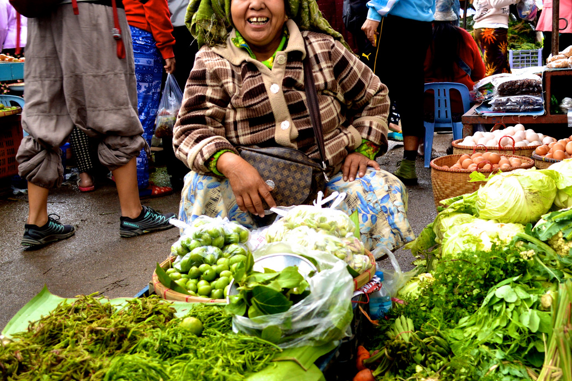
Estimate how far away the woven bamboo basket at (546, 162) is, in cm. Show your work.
Edge pixels: (531, 154), (559, 161)
True size ≈ 19.8 cm
Apparent size = √((559 - 531)² + (161 - 154)²) = 29 px
Focal length ≈ 600 px
Distance from the camera = focal length × true size / apparent size = 600 × 19.8 / 29 = 409.7 cm
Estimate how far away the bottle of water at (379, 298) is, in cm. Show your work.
Edge pixels: (380, 270), (380, 318)
True size ≈ 19.4 cm
Apparent size = 318 - 270 = 48 px
Distance from the camera = focal length × true size / apparent size = 600 × 19.4 / 48 = 242.5 cm
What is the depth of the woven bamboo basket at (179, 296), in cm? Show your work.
Edge pixels: (168, 257), (225, 303)
True size ≈ 24.2 cm
Apparent size = √((225 - 168)² + (303 - 257)²) = 73 px
Distance from the camera = focal length × true size / apparent size = 600 × 24.2 / 73 = 198.9 cm
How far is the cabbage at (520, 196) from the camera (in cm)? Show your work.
Edge pixels: (477, 195), (555, 195)
True size ≈ 38.7 cm
Apparent size = 555 - 477 = 78 px
Distance from the camera = focal length × true size / apparent size = 600 × 38.7 / 78 = 297.7 cm
